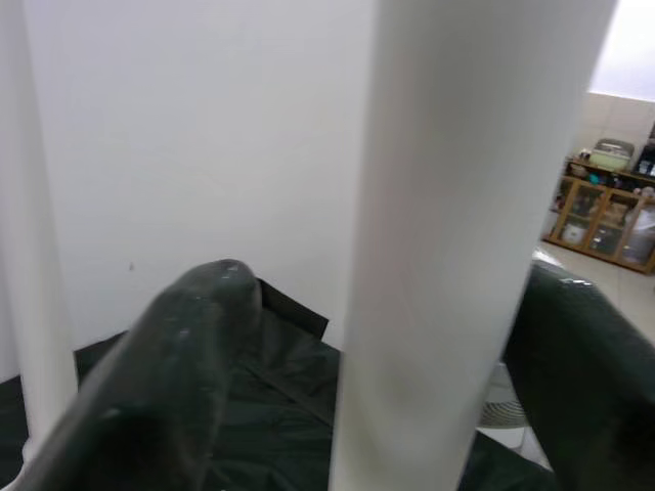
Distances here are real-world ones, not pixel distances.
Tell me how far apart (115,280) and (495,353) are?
548mm

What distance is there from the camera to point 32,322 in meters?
0.294

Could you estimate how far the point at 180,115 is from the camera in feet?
1.772

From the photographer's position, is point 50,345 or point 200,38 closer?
point 50,345

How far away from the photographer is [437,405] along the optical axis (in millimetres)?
75

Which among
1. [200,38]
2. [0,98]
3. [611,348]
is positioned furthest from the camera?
[200,38]

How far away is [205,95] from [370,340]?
55.8 cm

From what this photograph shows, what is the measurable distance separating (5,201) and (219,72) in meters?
0.370

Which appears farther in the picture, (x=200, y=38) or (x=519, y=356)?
(x=200, y=38)

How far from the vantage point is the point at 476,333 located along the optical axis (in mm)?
70

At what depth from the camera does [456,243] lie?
61mm

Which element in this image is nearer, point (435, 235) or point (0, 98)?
point (435, 235)

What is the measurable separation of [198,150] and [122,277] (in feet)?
0.649

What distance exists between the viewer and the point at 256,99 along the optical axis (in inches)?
24.37

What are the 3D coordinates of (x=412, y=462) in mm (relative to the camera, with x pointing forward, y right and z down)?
(82, 17, 44)

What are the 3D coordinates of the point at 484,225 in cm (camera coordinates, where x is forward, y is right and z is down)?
(6.0, 2.3, -0.3)

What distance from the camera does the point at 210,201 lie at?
61.2 centimetres

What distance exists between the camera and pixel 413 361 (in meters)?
0.071

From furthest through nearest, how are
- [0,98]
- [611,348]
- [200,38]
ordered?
[200,38], [0,98], [611,348]

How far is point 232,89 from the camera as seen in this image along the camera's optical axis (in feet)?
1.913

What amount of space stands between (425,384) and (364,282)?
0.82 inches

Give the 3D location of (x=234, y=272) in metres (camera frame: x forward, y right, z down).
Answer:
(0.089, -0.020, 0.006)
